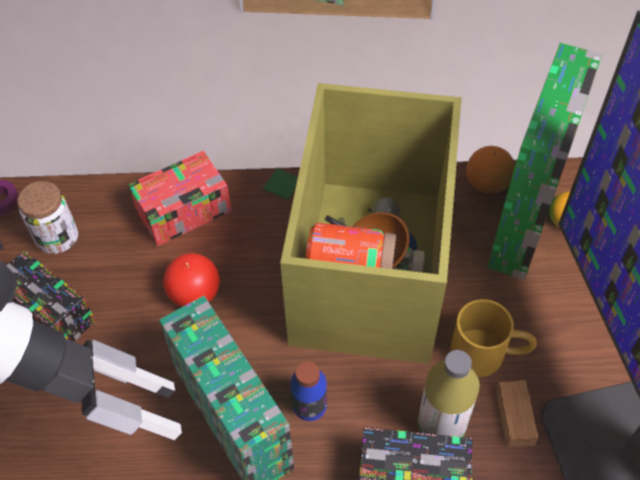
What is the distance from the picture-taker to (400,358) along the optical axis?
4.018 feet

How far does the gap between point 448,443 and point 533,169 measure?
35.6 cm

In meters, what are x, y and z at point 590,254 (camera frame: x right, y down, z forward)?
(0.342, 0.018, 1.111)

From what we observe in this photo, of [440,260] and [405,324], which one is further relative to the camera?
[405,324]

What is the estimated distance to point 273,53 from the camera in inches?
99.19

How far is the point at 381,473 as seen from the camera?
1.06 m

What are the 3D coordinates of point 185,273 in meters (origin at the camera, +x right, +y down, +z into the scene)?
(-0.188, 0.047, 1.229)

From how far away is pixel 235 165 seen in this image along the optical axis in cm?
229.3

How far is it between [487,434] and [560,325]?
203 millimetres

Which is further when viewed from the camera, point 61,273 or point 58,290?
point 61,273

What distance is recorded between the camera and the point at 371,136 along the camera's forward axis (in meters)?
1.29

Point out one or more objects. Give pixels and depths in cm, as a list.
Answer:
- box [543,158]: 107.9 cm

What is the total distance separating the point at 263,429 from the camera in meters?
1.01

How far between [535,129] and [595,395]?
37.4 centimetres

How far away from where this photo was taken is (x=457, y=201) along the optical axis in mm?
1381

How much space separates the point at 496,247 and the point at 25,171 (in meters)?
1.46

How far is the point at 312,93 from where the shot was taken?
243.1 centimetres

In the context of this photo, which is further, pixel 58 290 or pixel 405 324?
pixel 58 290
